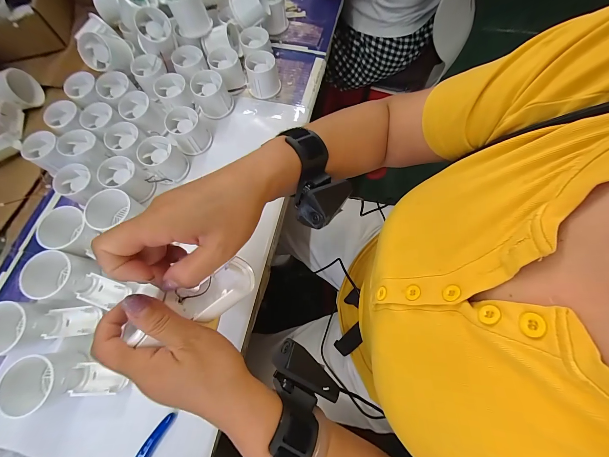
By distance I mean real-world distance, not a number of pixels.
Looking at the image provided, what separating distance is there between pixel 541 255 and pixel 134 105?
1.738 feet

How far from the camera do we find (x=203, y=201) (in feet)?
0.580

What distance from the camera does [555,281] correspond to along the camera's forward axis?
0.461ft

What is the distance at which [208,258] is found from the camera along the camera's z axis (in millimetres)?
181

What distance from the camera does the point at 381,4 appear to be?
60.8 centimetres

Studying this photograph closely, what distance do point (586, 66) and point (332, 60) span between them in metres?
0.679

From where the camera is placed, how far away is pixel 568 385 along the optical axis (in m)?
0.123

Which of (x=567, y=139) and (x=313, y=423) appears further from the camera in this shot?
(x=313, y=423)

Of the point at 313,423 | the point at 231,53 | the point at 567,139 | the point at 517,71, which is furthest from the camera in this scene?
the point at 231,53

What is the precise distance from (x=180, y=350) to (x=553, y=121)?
294mm

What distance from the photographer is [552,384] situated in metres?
0.129

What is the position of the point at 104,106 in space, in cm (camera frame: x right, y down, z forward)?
(-31.6, -19.3, 40.8)

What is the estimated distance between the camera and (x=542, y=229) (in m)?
0.144

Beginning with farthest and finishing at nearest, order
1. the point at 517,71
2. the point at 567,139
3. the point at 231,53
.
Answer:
the point at 231,53, the point at 517,71, the point at 567,139

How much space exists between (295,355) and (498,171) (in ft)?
0.726

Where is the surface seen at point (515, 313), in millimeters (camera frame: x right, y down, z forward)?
(122, 49, 149)

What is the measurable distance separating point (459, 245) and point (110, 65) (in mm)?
542

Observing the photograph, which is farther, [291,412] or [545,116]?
[291,412]

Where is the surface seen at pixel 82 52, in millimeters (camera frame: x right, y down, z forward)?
(-341, -270, 398)

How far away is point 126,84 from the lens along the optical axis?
42.7 cm

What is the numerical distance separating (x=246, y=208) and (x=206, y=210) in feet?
0.095

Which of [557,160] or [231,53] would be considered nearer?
[557,160]

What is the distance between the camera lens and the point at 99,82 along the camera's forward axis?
1.349 feet
